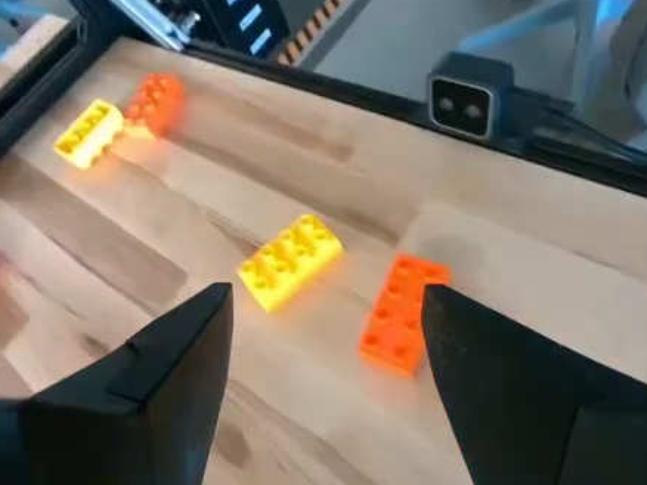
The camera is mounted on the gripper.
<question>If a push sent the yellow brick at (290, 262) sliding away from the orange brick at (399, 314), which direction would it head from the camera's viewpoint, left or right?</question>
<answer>left</answer>
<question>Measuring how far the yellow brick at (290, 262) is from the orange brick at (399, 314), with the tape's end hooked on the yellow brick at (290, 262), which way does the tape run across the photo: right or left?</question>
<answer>right</answer>
